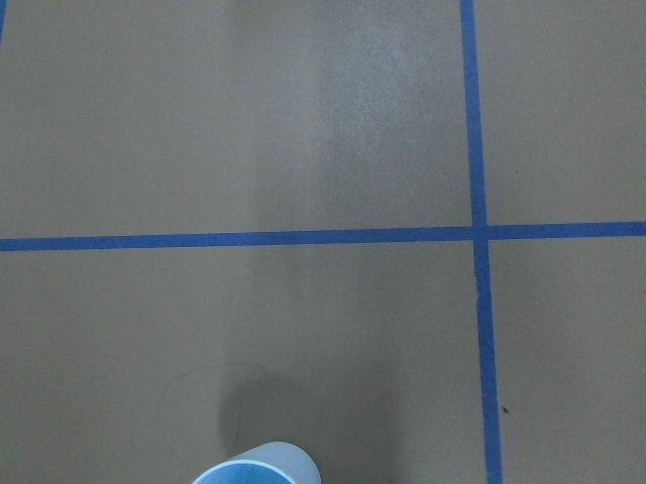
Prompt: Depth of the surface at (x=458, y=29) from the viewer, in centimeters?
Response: ~35.1 centimeters

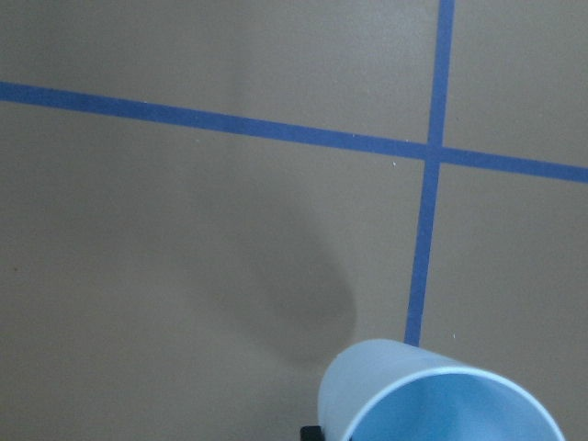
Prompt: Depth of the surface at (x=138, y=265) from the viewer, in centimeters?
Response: ~25.1 centimeters

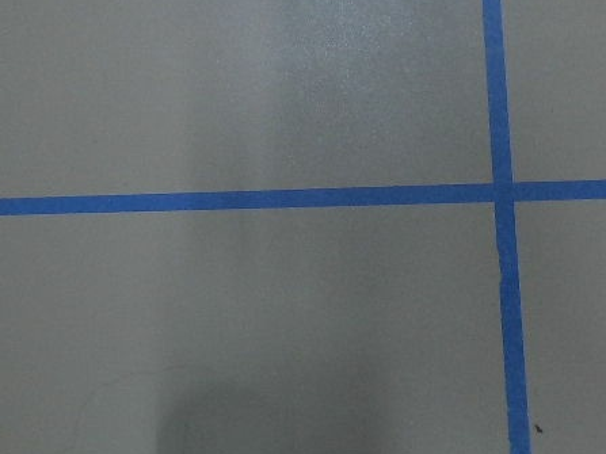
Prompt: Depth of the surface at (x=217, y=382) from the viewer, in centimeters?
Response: ~33.4 centimeters

